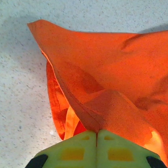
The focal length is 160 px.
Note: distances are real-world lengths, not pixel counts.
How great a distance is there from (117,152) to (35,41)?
352mm

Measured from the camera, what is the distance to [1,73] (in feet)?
1.127

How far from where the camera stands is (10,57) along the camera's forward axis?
1.162ft

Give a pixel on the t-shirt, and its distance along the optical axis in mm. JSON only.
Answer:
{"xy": [138, 65], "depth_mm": 390}

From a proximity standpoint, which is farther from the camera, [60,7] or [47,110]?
[60,7]

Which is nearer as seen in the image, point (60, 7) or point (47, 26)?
point (47, 26)

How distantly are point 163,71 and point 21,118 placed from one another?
360 mm

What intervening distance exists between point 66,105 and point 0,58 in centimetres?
17.8

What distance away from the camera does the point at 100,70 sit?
37.2cm

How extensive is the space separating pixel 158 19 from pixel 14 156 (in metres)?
0.508

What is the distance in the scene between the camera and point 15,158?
0.312m

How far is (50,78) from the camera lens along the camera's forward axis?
33.8 centimetres

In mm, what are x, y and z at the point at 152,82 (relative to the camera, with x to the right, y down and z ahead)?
(175, -5, 388)

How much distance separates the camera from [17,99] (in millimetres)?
337

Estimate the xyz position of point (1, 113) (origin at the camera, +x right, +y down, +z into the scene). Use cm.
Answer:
(-16.6, 6.0, 32.6)

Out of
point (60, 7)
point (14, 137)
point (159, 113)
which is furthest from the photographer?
point (60, 7)

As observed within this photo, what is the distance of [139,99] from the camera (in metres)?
0.371

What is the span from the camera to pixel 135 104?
0.364 m
